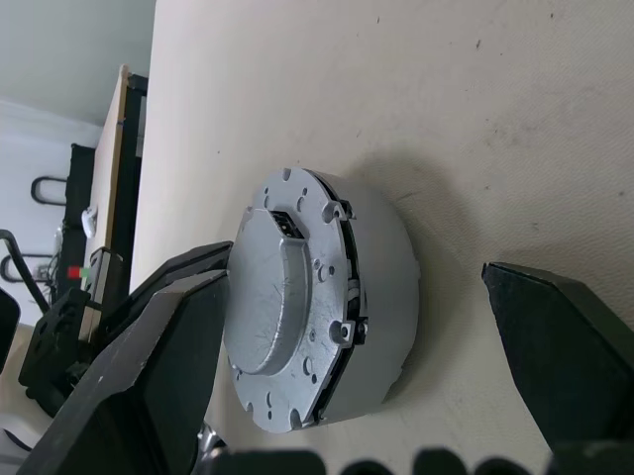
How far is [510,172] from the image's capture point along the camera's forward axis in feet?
0.33

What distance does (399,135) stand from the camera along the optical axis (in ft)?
0.44

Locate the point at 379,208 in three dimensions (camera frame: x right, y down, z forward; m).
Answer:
(0.020, -0.008, 0.113)

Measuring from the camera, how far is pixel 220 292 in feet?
0.31

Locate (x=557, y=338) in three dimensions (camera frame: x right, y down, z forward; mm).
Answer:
(47, 20, 73)

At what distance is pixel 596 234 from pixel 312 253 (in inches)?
2.68

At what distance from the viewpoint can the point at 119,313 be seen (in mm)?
173

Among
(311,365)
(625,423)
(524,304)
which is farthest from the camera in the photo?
(311,365)

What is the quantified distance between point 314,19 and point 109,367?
0.18m

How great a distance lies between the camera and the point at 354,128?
0.513 ft

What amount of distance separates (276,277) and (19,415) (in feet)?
0.46

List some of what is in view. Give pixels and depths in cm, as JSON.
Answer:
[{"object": "motor housing", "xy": [381, 288], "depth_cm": 10.2}]

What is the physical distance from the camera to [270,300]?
114mm

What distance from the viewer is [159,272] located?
18.7cm

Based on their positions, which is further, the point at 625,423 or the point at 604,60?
the point at 604,60

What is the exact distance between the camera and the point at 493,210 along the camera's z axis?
10.4 centimetres

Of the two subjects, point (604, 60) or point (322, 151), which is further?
point (322, 151)

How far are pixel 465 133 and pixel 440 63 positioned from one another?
2.7cm
